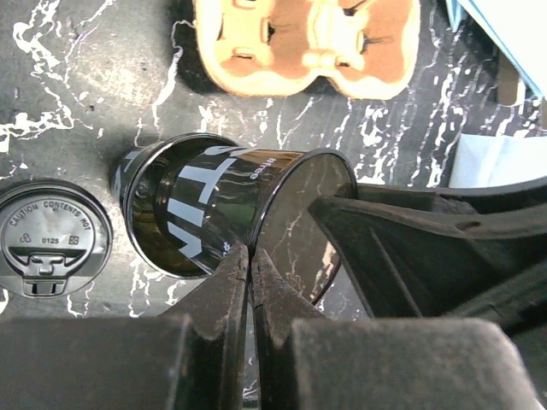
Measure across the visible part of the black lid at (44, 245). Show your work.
True size ≈ 8.4 cm
Edges: (44, 180), (44, 296)
Apparent size = 296 - 180 = 116 px
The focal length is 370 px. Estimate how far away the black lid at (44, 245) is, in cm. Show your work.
Distance from the camera = focal length · true size / apparent size = 370 · 8.4 / 116 = 26.8 cm
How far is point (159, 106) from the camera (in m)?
0.29
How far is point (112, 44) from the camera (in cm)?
26.4
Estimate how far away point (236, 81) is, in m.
0.27
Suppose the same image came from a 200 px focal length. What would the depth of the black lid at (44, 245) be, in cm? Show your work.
Distance from the camera = focal length · true size / apparent size = 200 · 8.4 / 116 = 14.5 cm
